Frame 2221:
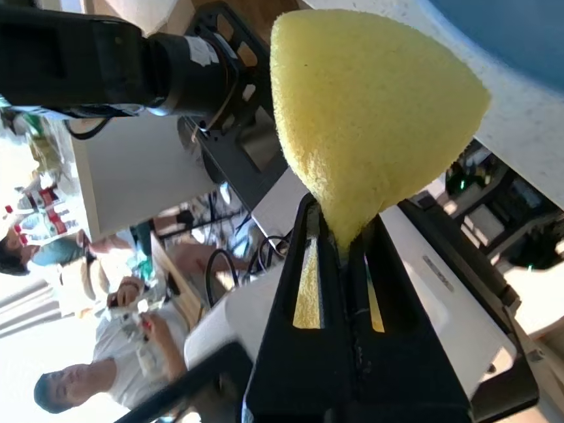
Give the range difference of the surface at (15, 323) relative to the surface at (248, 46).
3.47 m
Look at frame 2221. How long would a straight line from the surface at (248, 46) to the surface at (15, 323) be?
4.40 m
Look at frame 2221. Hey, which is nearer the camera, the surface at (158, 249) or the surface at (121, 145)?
the surface at (121, 145)
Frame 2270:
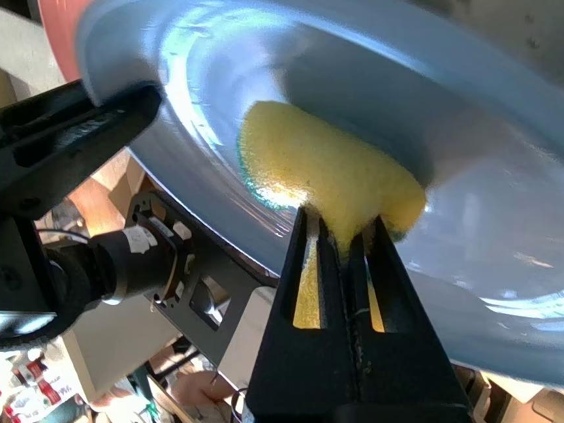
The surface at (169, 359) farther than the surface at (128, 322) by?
0.44 m
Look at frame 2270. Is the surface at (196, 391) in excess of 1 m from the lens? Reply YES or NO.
YES
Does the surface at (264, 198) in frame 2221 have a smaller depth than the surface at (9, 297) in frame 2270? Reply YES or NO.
NO
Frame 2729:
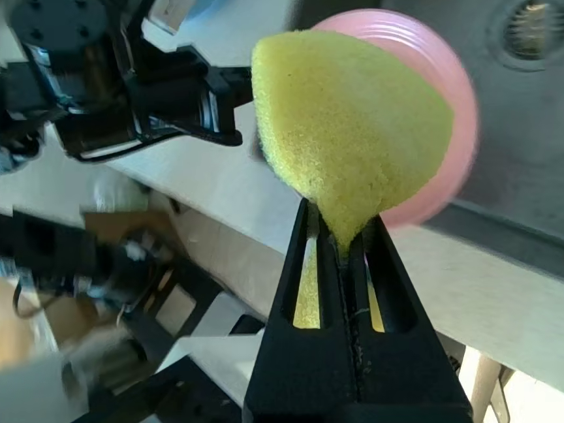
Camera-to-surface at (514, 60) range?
0.58 m
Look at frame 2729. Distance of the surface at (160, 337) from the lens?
0.64 m
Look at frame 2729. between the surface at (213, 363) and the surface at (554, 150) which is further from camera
the surface at (554, 150)
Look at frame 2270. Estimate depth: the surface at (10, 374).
1.45 m
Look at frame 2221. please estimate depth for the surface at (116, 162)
1.50 m
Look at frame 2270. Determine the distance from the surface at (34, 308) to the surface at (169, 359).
2.02 m
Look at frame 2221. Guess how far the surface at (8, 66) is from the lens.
0.31 m
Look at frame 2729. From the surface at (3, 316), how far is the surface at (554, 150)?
2.93 m
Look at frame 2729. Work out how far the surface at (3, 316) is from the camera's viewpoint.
2.55 m
